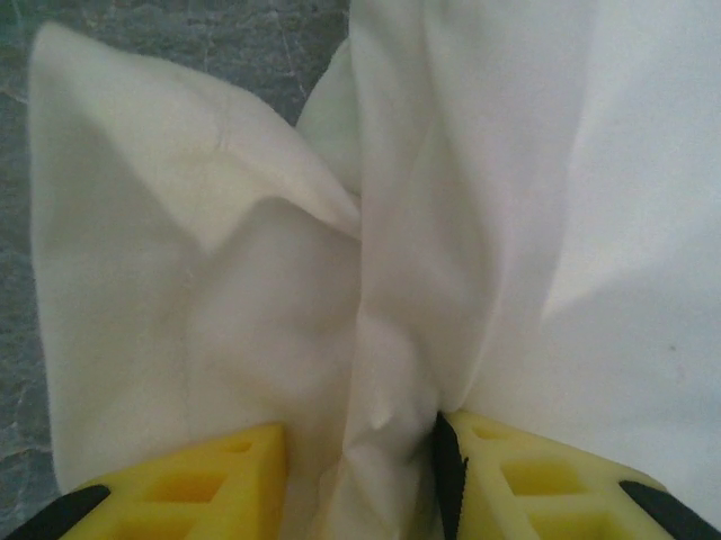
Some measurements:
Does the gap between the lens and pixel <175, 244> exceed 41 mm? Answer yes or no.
Yes.
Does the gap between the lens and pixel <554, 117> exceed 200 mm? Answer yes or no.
No.
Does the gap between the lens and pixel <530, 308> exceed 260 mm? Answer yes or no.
No.
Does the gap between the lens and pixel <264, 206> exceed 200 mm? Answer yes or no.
No.
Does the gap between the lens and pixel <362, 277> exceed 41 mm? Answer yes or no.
Yes.
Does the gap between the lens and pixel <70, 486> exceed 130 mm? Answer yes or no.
No.
